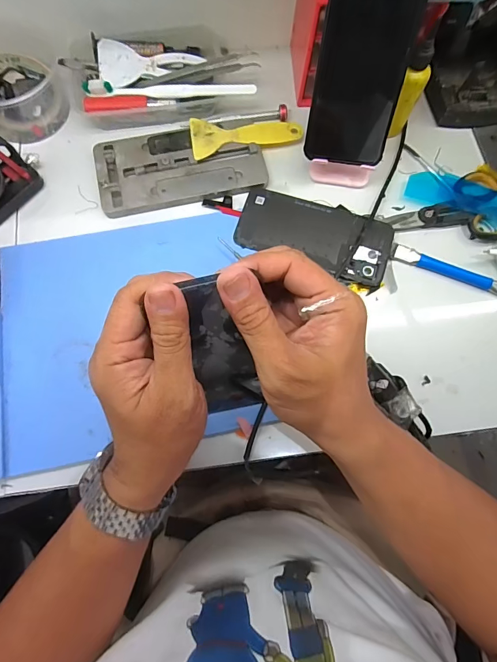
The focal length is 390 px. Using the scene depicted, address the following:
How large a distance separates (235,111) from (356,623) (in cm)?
50.6

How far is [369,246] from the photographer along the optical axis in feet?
1.311

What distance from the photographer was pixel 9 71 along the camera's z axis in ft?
1.407

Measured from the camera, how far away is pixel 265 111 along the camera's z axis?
1.453 feet

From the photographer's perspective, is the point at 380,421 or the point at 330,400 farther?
the point at 380,421

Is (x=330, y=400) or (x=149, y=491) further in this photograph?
(x=149, y=491)

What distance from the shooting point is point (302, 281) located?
0.755ft

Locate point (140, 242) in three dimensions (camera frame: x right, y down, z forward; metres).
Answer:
(-0.113, -0.092, 0.398)

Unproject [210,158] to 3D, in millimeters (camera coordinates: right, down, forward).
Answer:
(-42, -190, 416)

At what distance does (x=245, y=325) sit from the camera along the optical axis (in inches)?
8.68

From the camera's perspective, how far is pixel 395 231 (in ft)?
1.336

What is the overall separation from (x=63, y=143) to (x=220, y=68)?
197mm

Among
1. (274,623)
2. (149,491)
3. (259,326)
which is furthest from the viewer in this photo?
(274,623)

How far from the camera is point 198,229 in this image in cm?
40.3

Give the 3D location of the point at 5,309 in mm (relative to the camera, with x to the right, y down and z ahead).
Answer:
(-235, -22, 370)

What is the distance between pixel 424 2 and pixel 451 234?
21.1 centimetres

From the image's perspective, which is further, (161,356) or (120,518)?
(120,518)

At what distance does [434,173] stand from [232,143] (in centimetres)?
22.8

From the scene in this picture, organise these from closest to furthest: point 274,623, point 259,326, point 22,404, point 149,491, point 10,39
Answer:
point 259,326 < point 149,491 < point 274,623 < point 22,404 < point 10,39

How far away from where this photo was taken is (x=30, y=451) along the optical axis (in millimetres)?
344

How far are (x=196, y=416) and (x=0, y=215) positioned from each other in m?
0.333

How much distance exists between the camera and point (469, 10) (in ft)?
1.254

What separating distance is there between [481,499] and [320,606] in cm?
14.2
